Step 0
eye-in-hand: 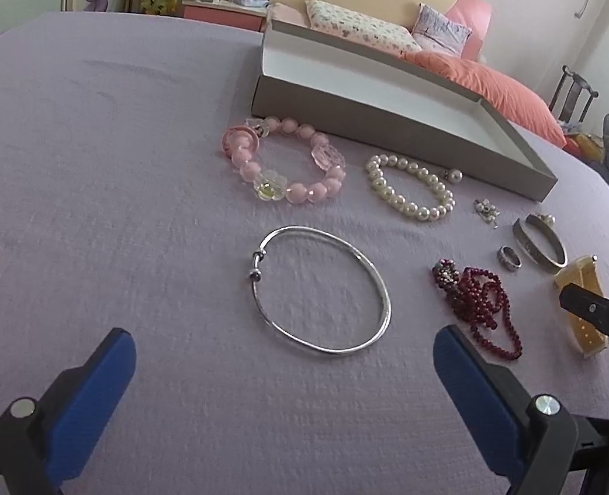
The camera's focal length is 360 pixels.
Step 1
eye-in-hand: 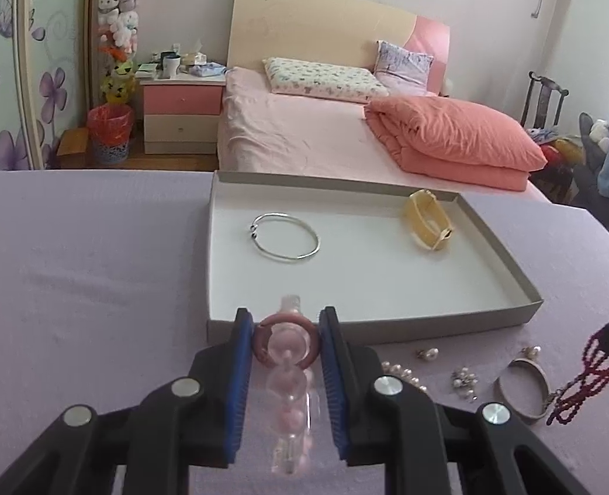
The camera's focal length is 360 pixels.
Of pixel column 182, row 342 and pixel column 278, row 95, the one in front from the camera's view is pixel column 182, row 342.
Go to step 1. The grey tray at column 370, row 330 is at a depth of 10.4 inches.
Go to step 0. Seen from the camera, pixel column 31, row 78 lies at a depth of 8.6 inches.
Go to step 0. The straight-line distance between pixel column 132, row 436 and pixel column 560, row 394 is 9.2 inches.
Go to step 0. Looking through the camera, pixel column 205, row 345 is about 5.3 inches away.
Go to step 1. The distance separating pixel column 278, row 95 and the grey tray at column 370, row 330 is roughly 64.2 inches.
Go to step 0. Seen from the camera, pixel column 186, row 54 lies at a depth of 12.3 inches.
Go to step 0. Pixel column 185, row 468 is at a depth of 4.0 inches.
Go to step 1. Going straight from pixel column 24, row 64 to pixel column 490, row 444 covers 63.6 inches.
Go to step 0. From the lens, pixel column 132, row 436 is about 4.0 inches away.
